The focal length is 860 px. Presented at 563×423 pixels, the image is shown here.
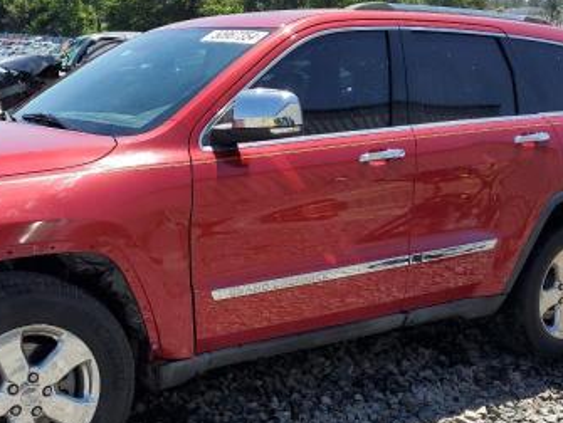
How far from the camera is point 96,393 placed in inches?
125

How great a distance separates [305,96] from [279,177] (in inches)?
18.9

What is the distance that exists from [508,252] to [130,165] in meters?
2.26

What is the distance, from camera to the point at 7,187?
2983mm

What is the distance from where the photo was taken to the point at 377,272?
4072 millimetres

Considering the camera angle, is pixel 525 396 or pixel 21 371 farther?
pixel 525 396

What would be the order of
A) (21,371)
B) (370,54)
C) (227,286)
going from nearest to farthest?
(21,371) < (227,286) < (370,54)

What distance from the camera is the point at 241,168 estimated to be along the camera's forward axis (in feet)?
11.6

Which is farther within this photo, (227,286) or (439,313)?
(439,313)

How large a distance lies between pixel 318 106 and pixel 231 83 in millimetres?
492

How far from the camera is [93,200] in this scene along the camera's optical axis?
3.13 meters

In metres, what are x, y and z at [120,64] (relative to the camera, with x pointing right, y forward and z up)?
(-0.82, 4.32, 0.74)

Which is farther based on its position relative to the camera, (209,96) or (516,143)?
(516,143)

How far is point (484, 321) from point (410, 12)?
6.40ft

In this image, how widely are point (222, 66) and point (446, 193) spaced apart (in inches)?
51.4

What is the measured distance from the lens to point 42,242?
3008mm

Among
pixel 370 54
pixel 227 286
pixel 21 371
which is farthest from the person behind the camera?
pixel 370 54

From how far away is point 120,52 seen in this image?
4529 mm

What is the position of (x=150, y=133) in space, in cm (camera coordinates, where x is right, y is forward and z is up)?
(-53, 344, 32)

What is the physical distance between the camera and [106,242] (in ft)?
10.4

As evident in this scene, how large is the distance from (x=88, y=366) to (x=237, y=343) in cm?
74

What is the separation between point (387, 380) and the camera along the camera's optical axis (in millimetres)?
4546

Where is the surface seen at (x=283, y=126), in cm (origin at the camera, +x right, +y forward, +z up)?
(0, 353, 34)
